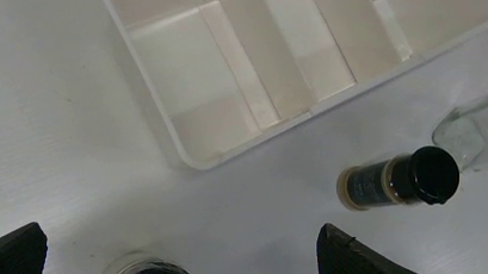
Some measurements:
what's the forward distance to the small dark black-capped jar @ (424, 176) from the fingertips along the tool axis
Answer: 12.6cm
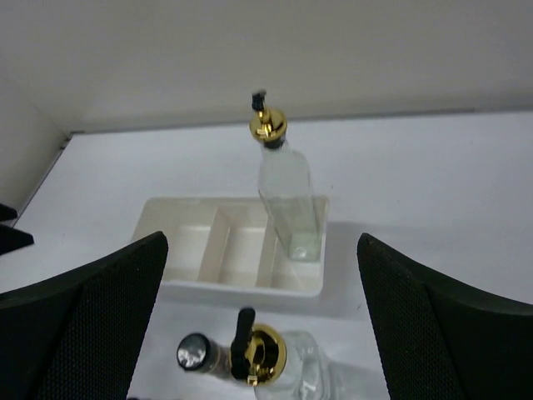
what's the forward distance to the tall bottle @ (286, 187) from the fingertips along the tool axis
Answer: 16.1cm
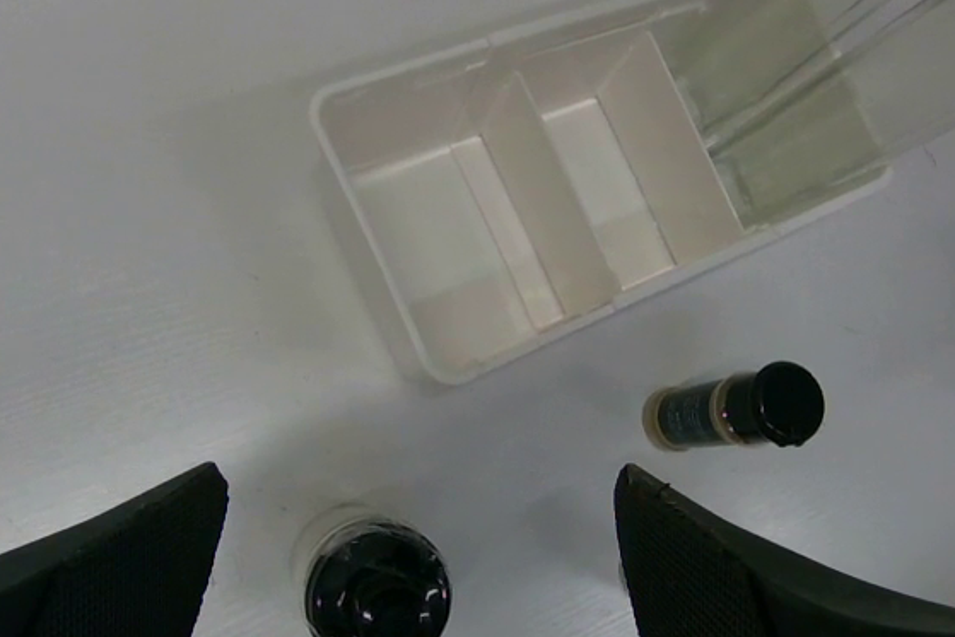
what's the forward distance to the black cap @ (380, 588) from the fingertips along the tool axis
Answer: 2.2cm
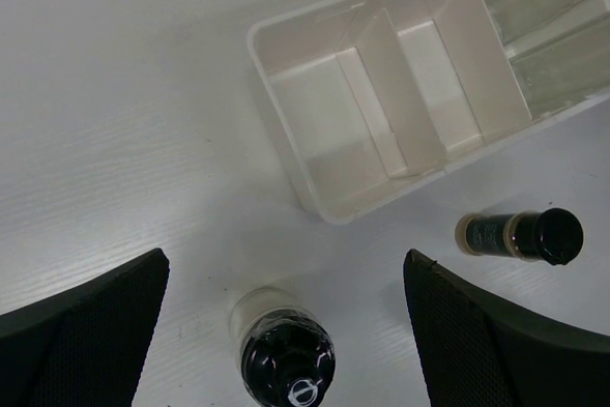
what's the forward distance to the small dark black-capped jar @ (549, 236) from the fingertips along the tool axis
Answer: 8.8cm
